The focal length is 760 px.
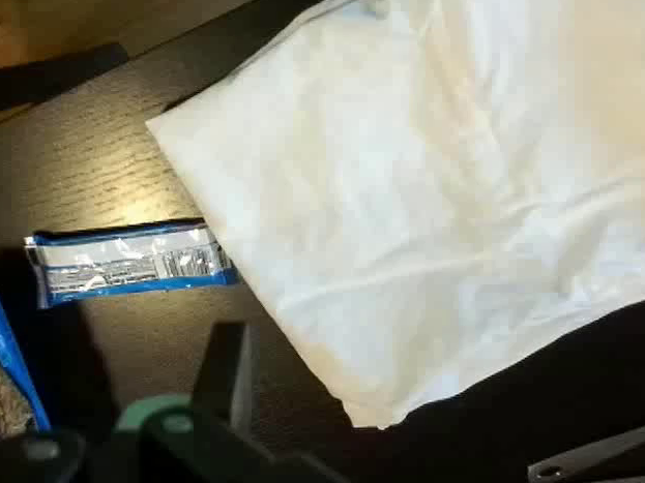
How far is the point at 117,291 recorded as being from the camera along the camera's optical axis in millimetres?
520

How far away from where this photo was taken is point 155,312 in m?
0.538

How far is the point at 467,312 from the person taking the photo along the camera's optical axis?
491 millimetres

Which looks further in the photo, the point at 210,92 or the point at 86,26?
the point at 86,26

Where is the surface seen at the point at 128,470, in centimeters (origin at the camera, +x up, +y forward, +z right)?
(-3.4, 11.2, -2.9)

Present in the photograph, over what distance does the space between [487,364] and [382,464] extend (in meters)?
0.124

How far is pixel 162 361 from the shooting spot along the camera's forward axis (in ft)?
1.807

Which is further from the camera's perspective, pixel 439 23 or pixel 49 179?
pixel 49 179

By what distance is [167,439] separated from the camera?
0.365 ft

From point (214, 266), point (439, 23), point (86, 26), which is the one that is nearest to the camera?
point (439, 23)

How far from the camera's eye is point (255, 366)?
54.5 centimetres

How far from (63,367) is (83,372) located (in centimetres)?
1.5

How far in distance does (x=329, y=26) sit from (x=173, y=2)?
933mm

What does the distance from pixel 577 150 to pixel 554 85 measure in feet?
0.138

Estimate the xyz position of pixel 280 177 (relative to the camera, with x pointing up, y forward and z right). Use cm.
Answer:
(4.1, 48.4, -2.7)

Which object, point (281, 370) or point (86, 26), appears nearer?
point (281, 370)

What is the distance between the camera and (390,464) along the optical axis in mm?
560

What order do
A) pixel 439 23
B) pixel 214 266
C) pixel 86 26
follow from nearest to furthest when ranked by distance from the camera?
1. pixel 439 23
2. pixel 214 266
3. pixel 86 26

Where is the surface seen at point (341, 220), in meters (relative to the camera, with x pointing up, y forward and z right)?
(0.013, 0.490, 0.012)

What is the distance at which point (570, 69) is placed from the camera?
1.470 ft

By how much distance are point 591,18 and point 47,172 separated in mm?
357

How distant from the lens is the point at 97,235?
0.520m

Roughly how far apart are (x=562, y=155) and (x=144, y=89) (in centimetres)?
26.6
